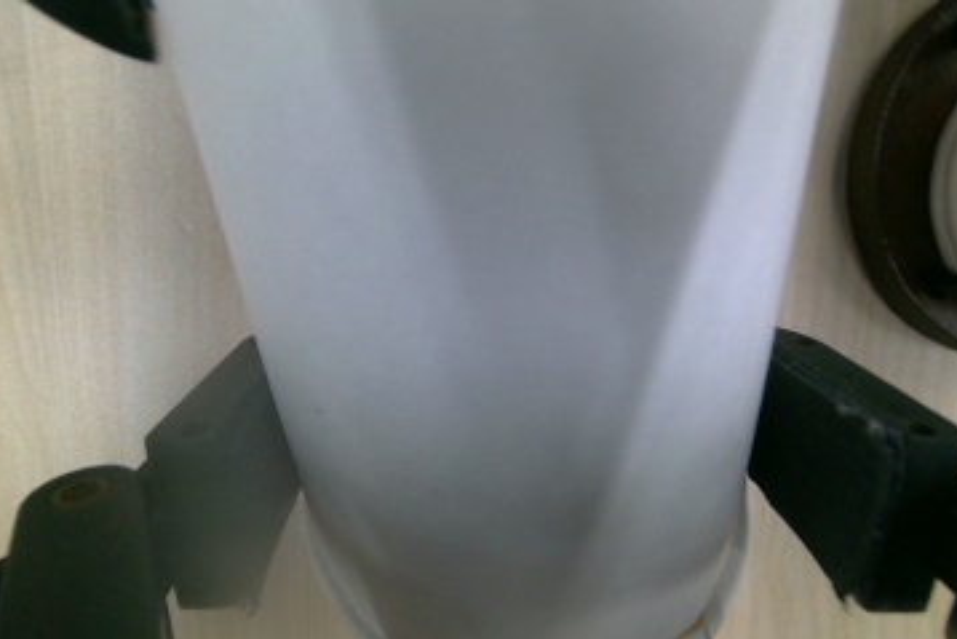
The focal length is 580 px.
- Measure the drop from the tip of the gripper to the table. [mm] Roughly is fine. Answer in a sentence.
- To bring its tips level with the table, the hand must descend 49 mm.
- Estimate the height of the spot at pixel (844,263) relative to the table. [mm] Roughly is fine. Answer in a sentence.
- Measured up from the table, the spot at pixel (844,263) is at 0 mm.
